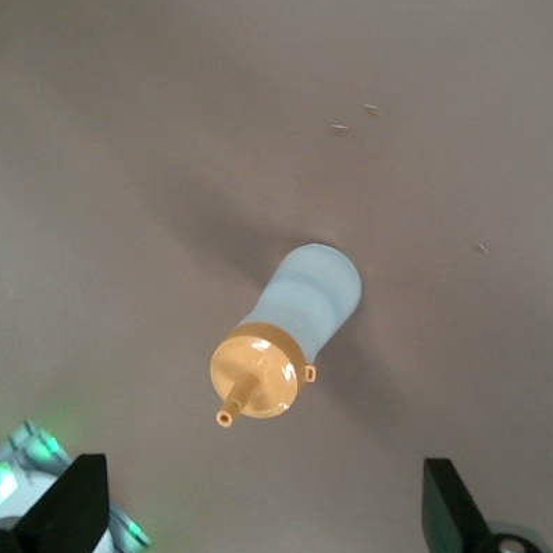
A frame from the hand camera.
What's the remaining forward stroke to the sauce at (288, 332)? Answer in cm. Round it.
Answer:
12 cm
Is the closest approach of the TCP's axis to the sauce at (288, 332) within 3 cm?
Answer:
yep
